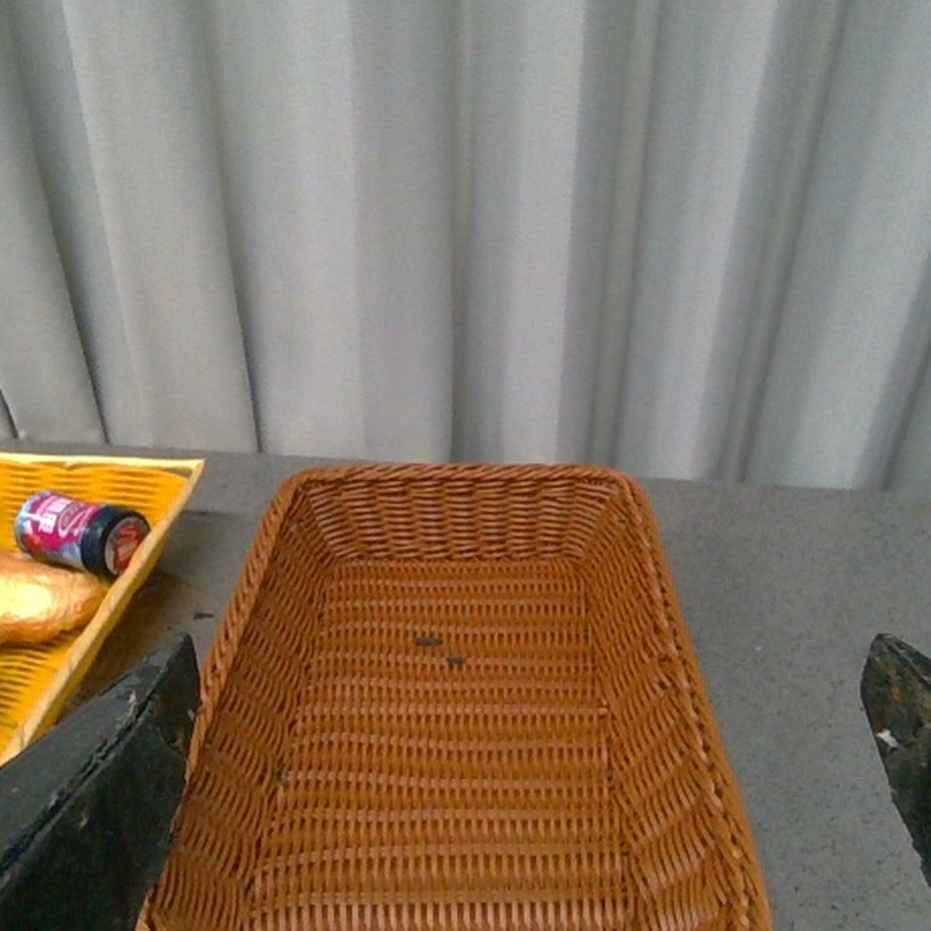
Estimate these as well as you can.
1. How long is a straight line from the fingertips to the brown basket near (258,646), in centimetres? Round it.
The gap is 36 centimetres.
